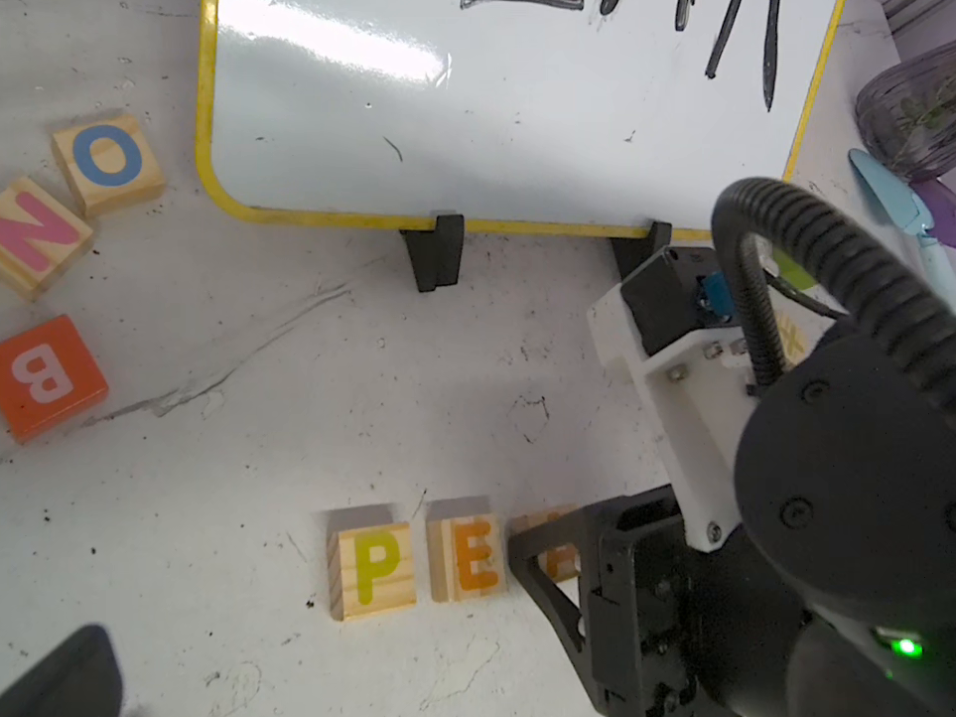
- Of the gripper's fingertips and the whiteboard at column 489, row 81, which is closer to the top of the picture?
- the whiteboard at column 489, row 81
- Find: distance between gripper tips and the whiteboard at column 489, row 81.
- 0.25 metres
